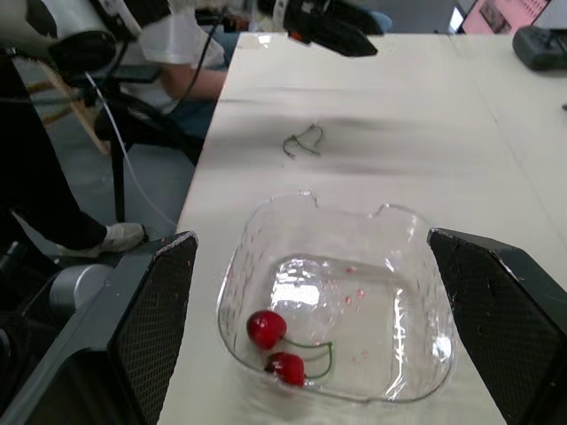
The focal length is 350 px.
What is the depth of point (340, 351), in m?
0.28
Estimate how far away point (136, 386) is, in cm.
6.2
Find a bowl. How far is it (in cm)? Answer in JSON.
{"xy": [353, 282], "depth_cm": 31.5}
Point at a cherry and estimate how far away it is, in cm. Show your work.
Position in the image: (286, 365)
Endpoints: (267, 362), (304, 373)
Apparent span = √((304 - 267)² + (373 - 362)²) = 39 px
True span ≈ 2.8 cm
Depth = focal length · true span / apparent span = 350 · 2.8 / 39 = 25.1 cm
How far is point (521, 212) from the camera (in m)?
0.36
